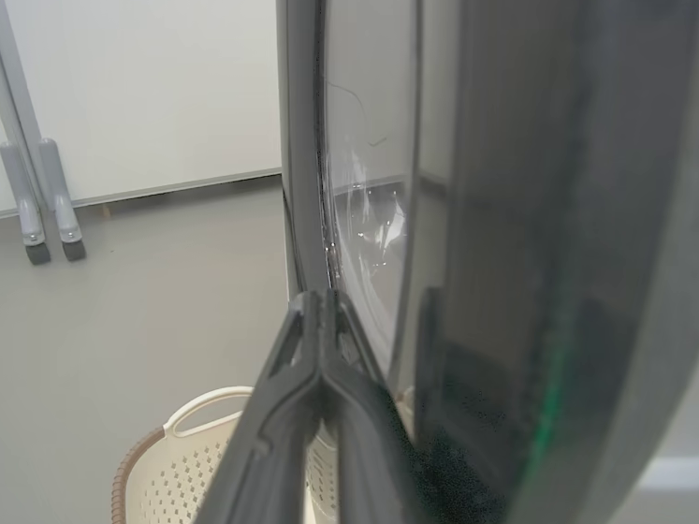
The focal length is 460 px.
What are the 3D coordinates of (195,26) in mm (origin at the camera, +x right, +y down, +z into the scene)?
(-360, -548, 1028)

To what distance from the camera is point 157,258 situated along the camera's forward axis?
96.9 cm

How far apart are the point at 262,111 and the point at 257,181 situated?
25.0 centimetres

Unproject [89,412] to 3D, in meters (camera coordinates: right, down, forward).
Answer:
(-0.354, 0.204, 0.613)

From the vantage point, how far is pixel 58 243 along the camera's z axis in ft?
3.18

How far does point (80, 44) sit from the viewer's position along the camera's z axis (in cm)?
91.6

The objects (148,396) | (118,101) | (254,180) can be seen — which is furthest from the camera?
(254,180)

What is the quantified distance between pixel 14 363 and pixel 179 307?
264 mm

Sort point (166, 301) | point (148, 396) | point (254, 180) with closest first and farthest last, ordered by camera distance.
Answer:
point (148, 396)
point (166, 301)
point (254, 180)

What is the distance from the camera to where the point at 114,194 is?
3.645 ft

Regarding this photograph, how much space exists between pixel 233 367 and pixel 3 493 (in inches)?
12.50

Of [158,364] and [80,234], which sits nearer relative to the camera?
[158,364]

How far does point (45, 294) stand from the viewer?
815mm

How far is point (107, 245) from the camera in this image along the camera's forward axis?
0.99 metres

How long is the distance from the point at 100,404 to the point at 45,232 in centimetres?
57.2

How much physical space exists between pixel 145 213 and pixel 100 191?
117 mm

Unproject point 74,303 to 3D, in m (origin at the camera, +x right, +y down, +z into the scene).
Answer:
(-0.497, 0.075, 0.806)

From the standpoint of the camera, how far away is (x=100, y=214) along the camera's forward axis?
43.82 inches

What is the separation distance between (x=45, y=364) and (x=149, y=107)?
649 millimetres

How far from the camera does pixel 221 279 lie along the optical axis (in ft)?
3.04

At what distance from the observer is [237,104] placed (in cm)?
117.7

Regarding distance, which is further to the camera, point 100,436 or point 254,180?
point 254,180

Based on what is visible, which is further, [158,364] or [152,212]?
[152,212]
